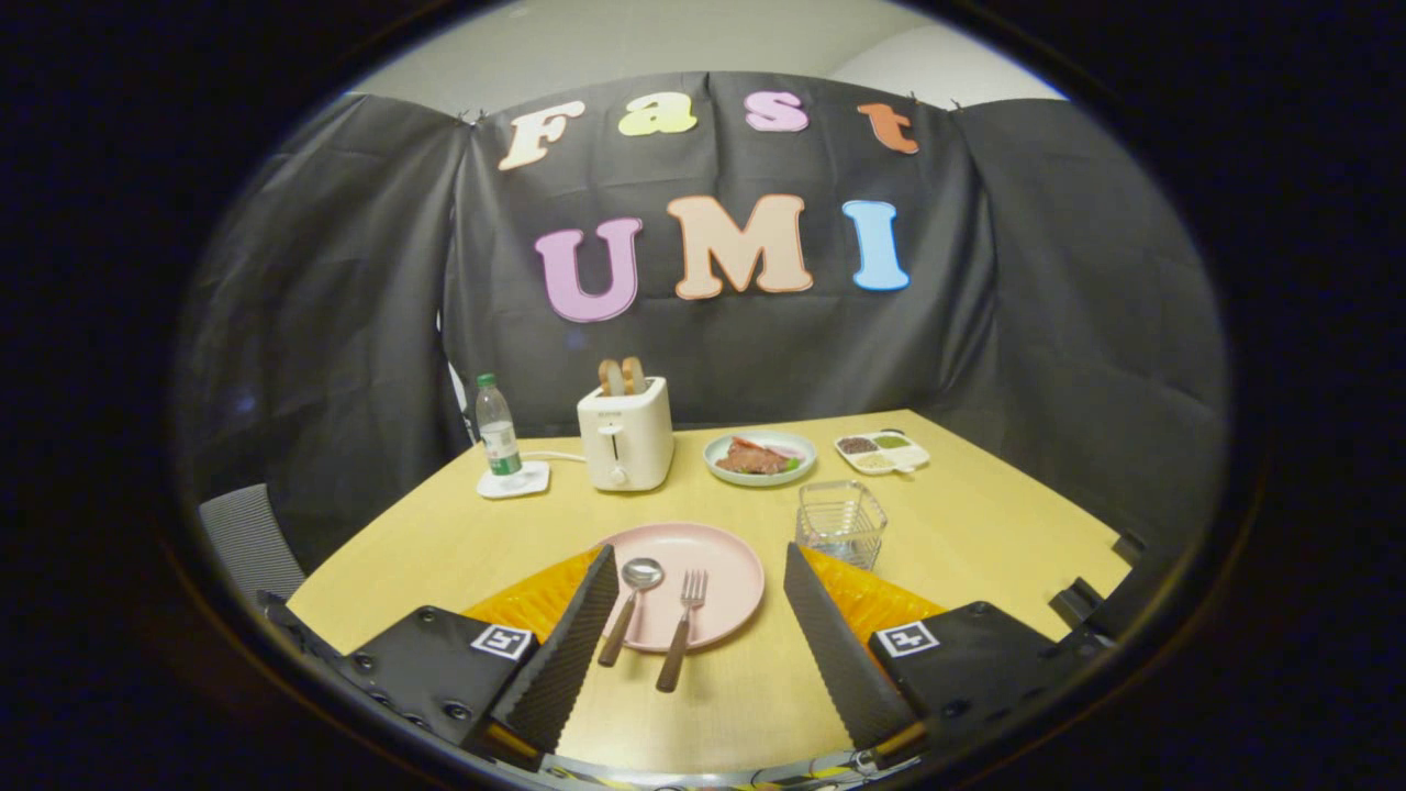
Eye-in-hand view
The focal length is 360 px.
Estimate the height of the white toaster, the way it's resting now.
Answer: approx. 6.8in
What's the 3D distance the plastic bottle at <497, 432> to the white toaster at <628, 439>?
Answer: approx. 9.6in
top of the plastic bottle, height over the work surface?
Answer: approx. 9.0in
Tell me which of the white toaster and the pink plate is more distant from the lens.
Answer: the white toaster
